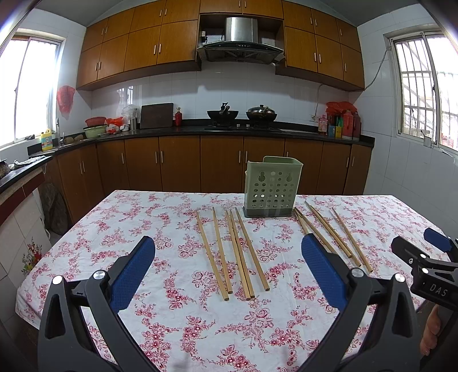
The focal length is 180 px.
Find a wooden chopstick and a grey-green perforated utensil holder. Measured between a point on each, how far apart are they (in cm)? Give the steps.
Wooden chopstick: at (202, 233), depth ≈ 36.3 cm
Grey-green perforated utensil holder: at (272, 180), depth ≈ 39.7 cm
Offset across the image ≈ 19.2 cm
Depth offset = 39.7 - 36.3 = 3.4 cm
Straight-line distance = sqrt(offset across the image^2 + depth offset^2) = sqrt(19.2^2 + 3.4^2) = 19.5 cm
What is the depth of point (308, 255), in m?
0.102
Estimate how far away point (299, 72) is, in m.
1.532
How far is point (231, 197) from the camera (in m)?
0.530
